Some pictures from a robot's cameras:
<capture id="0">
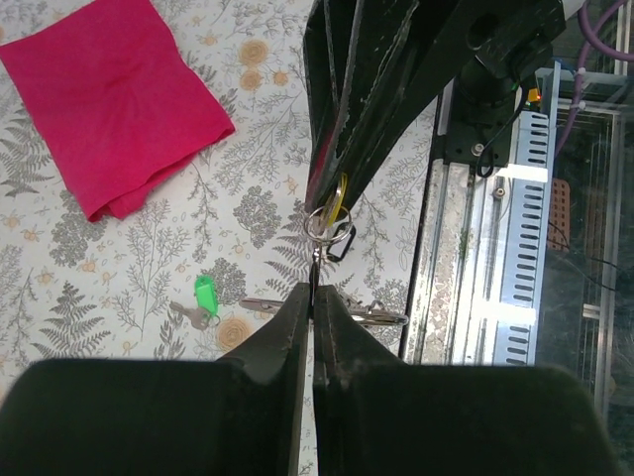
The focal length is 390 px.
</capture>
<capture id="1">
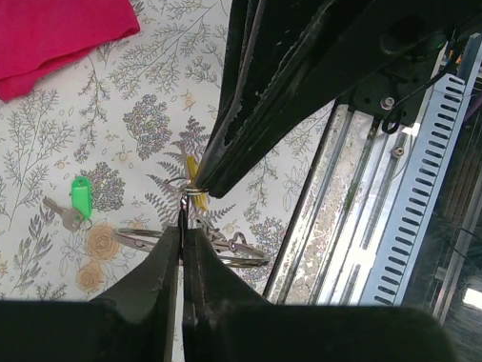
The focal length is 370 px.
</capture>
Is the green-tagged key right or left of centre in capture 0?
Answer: Left
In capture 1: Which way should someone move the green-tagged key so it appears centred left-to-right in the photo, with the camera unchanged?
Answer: Right
